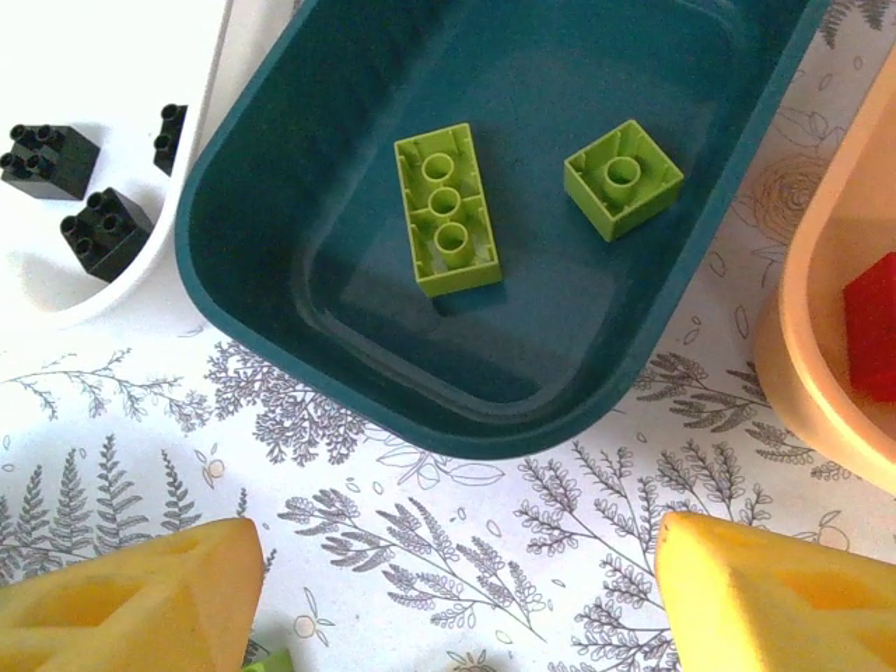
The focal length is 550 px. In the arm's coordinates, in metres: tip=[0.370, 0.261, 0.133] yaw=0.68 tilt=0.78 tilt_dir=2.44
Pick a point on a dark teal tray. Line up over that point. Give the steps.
Dark teal tray: at (280, 350)
Where the gripper would land: (515, 528)
Gap right in the image ≈ -0.062 m
Gap up in the image ≈ 0.054 m
Image right, in the arm's axes = (cos(yaw), sin(yaw)) = (cos(0.68), sin(0.68)) = (0.778, 0.629)
Image up, in the arm's axes = (-sin(yaw), cos(yaw)) = (-0.629, 0.778)
Move = gap right × image right + gap up × image up = -0.062 × (0.778, 0.629) + 0.054 × (-0.629, 0.778) = (-0.082, 0.003) m
New position = tip + move = (0.370, 0.261) + (-0.082, 0.003) = (0.288, 0.264) m
Distance to move = √((-0.082)² + 0.003²) = 0.082 m
Lined up to begin with (within 0.02 m)? 0.082 ≥ 0.02, so no
